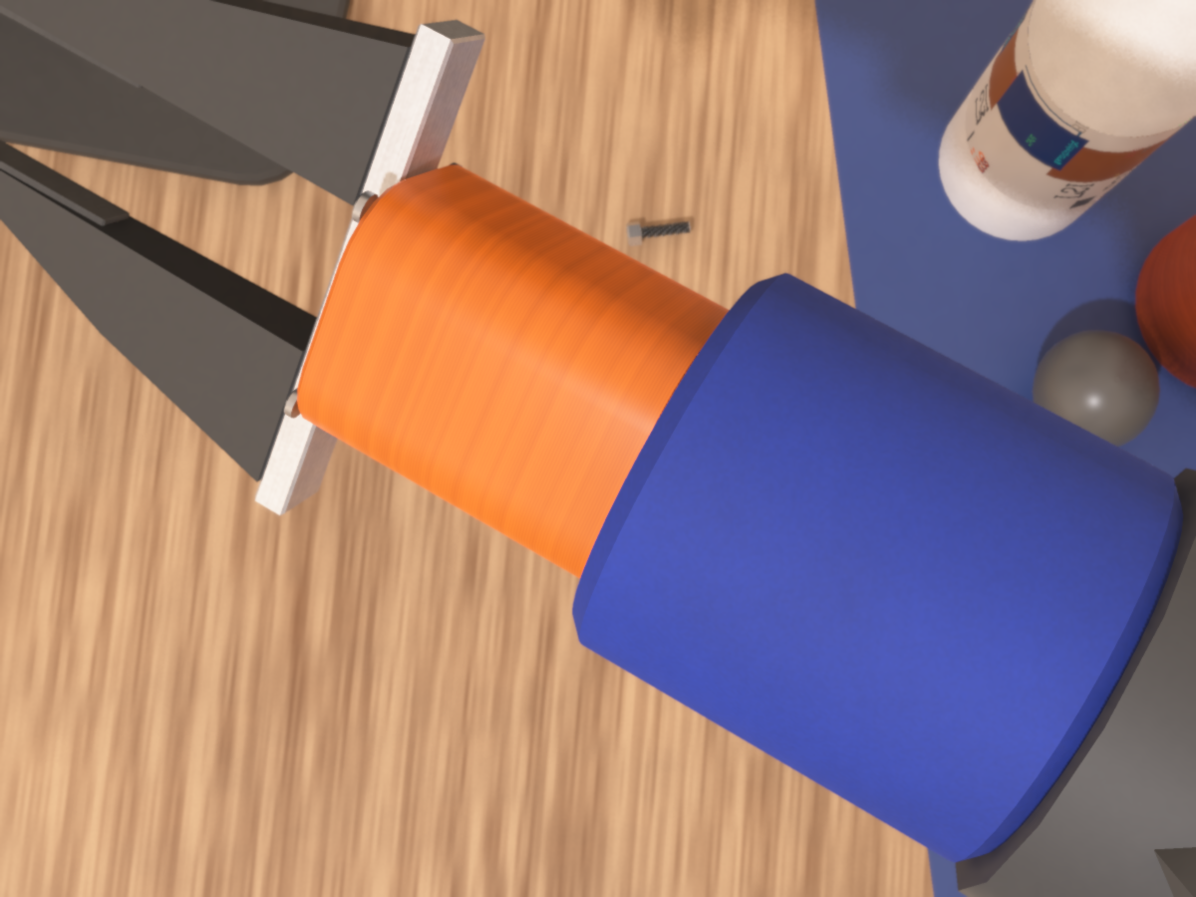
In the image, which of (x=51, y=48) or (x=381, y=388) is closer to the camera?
(x=381, y=388)

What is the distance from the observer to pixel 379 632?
1.766 ft

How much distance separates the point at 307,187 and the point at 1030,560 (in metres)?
0.42

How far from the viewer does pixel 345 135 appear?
0.733 ft

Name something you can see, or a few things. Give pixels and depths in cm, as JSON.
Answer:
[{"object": "ball", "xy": [1099, 385], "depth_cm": 50.9}]

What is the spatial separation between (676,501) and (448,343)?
42 millimetres

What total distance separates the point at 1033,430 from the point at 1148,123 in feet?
0.88

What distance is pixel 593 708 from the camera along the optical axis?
535 mm

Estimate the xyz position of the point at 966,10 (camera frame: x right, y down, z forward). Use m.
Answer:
(0.140, -0.167, 0.570)

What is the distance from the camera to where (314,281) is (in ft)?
1.82

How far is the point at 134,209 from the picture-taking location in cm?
55.8

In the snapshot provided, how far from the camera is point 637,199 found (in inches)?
22.04

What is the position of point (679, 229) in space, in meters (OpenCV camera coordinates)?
(0.030, -0.081, 0.553)

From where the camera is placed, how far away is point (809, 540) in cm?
19.3

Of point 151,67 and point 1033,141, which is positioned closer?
point 151,67

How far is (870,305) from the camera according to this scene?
555mm

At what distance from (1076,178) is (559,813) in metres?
0.28

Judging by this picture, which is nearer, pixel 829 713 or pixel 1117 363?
pixel 829 713
